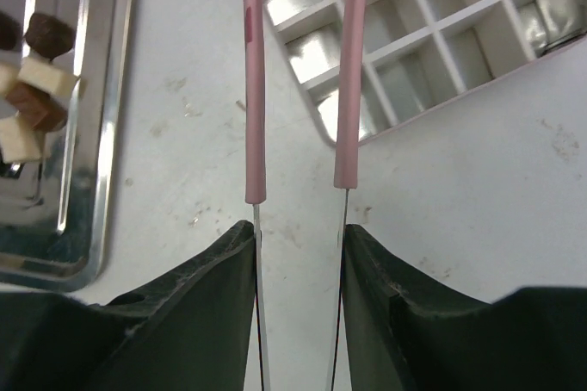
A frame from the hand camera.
Which lateral direction should the end effector move to get clear of the chocolate @ (x=51, y=34)? Answer: right
Is the tray @ (x=25, y=222) too far for the gripper's fingertips, given they can travel 5 inches at most? (Y/N) Answer: Y
On screen, relative to the tray @ (x=25, y=222), is the chocolate @ (x=51, y=34) up or down? Answer: up
Along the gripper's pointing axis, does a displacement of 12 inches leave the fingertips short of the plane level with the chocolate @ (x=51, y=34)? (Y/N) Answer: N
